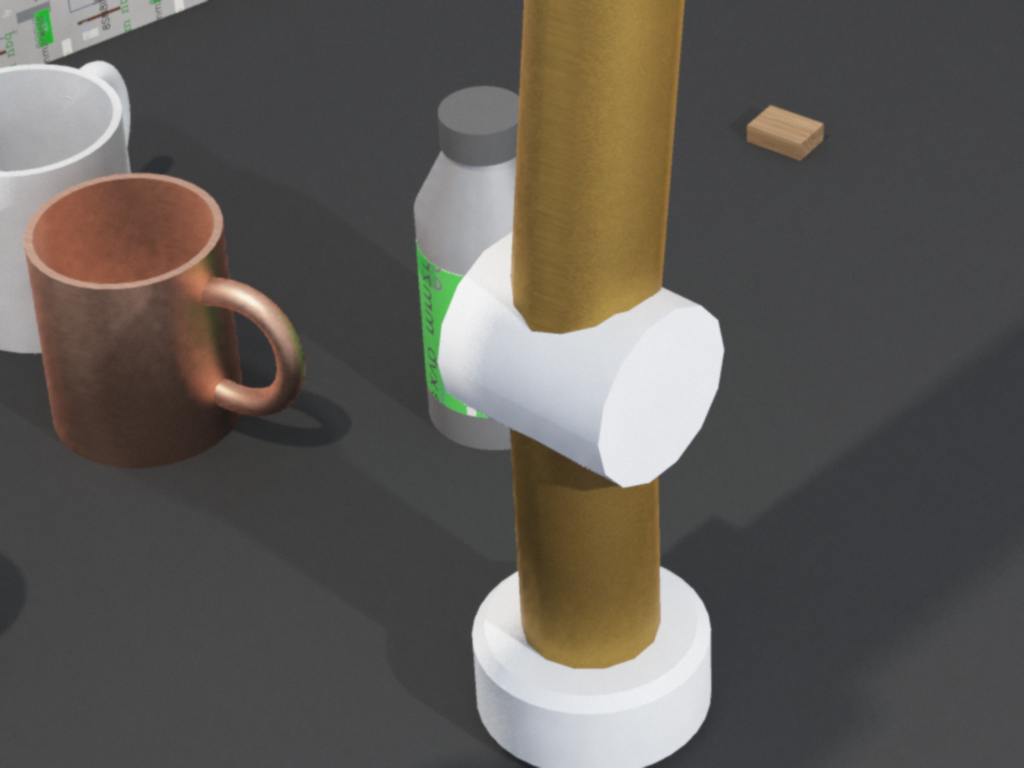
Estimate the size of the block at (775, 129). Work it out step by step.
Real size ≈ 2.8 cm
Edges: (752, 121), (817, 144)
Size in pixels = √((817 - 752)² + (144 - 121)²) = 69 px
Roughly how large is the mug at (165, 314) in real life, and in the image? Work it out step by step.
Real size ≈ 10.4 cm
Edges: (142, 173), (190, 457)
Size in pixels = √((190 - 142)² + (457 - 173)²) = 288 px
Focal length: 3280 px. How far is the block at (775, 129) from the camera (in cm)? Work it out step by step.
Depth = focal length · real size / size in pixels = 3280 · 2.8 / 69 = 133.1 cm
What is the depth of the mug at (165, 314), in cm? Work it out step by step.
Depth = focal length · real size / size in pixels = 3280 · 10.4 / 288 = 118.4 cm
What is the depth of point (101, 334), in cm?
114.3
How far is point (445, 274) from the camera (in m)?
1.136
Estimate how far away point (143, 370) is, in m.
1.153
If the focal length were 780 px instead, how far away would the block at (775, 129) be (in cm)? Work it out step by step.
Depth = focal length · real size / size in pixels = 780 · 2.8 / 69 = 31.7 cm
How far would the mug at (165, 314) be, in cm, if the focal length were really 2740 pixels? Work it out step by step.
Depth = focal length · real size / size in pixels = 2740 · 10.4 / 288 = 98.9 cm
